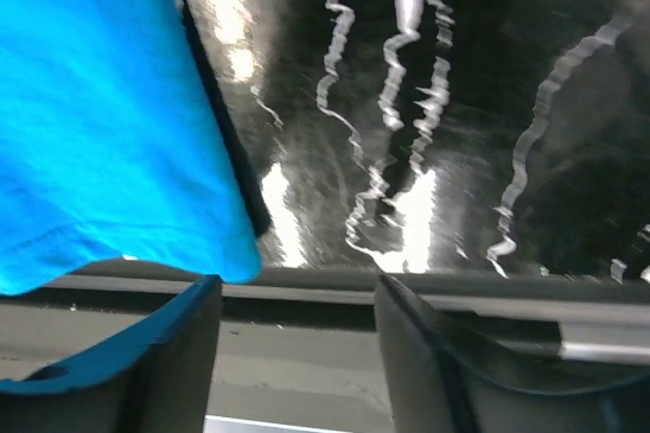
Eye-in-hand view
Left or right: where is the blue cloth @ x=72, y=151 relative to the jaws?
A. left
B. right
A.
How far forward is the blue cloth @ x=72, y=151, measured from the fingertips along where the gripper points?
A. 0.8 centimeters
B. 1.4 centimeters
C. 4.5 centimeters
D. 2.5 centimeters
D.
